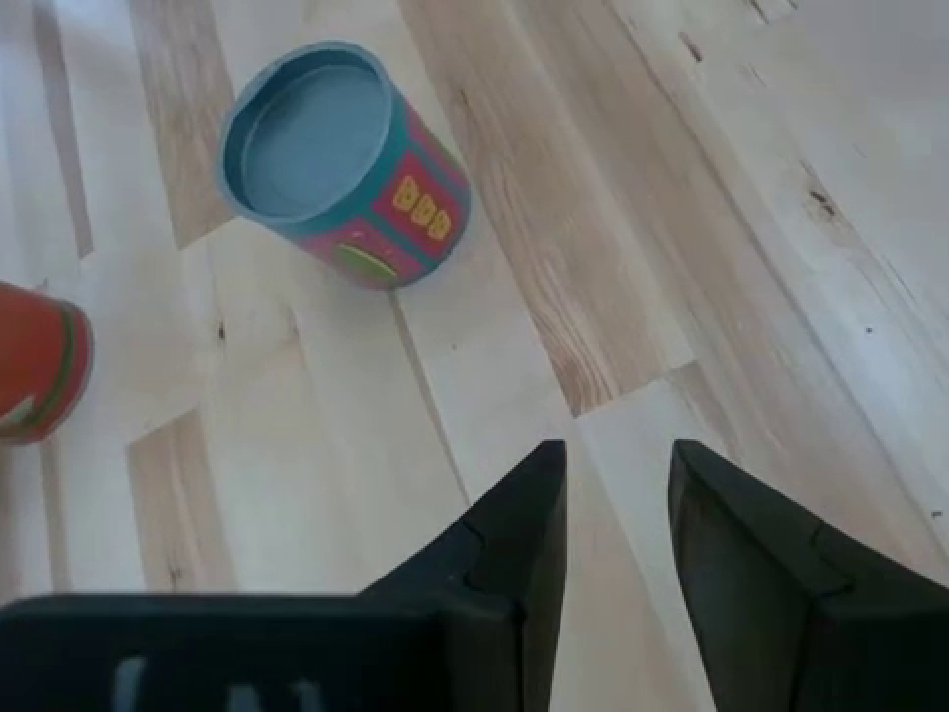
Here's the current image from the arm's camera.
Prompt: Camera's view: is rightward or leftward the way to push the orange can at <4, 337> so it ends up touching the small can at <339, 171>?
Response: Rightward

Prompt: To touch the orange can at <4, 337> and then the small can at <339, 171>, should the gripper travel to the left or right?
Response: Right

